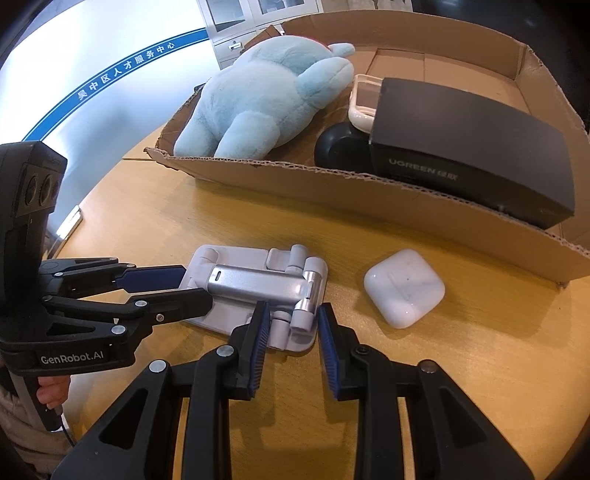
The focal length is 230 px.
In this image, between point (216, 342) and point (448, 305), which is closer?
point (448, 305)

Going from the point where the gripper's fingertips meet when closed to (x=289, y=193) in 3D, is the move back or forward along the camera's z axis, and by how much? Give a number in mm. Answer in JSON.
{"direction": "forward", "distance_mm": 57}

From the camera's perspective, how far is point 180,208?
0.24 meters

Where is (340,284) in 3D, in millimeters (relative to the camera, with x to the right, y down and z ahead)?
(33, 26, 145)

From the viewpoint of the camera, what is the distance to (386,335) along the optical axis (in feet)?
0.39

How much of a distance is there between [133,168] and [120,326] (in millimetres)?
462

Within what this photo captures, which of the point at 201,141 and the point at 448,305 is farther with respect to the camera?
the point at 201,141

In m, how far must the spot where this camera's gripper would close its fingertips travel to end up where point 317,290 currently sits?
0.02

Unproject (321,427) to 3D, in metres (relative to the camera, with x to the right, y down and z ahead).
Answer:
(0.017, 0.100, 0.095)

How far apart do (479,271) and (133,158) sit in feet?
2.17

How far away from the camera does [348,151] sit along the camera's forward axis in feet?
0.47

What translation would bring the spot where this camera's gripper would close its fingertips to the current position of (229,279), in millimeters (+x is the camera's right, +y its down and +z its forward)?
(-39, -15, 9)

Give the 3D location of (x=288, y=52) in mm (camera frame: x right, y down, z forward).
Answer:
(-2, -186, 163)

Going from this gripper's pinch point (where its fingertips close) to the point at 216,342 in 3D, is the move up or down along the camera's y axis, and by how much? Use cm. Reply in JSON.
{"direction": "down", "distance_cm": 2.9}

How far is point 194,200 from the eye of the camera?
243 mm

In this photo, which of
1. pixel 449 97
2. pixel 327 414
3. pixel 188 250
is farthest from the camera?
pixel 188 250

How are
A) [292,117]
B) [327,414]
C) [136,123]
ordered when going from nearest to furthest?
[327,414], [292,117], [136,123]

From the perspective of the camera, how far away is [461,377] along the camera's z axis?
88mm

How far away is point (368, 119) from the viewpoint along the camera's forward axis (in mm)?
125

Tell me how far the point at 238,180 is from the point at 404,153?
15.3 cm

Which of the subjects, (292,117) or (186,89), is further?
(186,89)

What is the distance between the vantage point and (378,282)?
0.12 m

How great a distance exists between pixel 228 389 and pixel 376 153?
0.341 feet

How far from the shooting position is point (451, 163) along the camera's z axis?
65mm

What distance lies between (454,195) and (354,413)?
0.12 metres

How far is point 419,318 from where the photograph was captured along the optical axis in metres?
0.11

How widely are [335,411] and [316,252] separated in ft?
0.35
